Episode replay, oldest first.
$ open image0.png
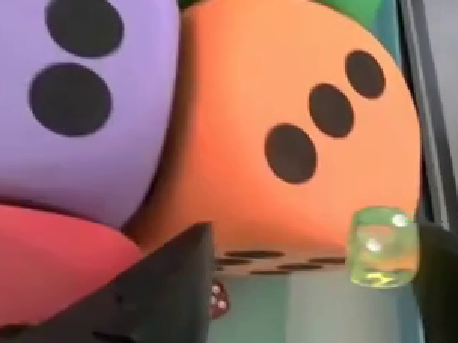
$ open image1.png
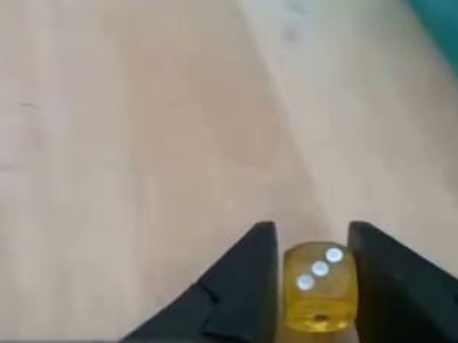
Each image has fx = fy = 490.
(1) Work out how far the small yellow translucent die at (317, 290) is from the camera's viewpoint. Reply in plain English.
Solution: It's 91 millimeters away.
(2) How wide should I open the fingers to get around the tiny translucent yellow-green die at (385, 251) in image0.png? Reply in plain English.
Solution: Around 14 millimeters across.
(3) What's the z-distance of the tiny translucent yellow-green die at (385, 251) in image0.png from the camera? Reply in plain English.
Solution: I'd estimate 96 millimeters.
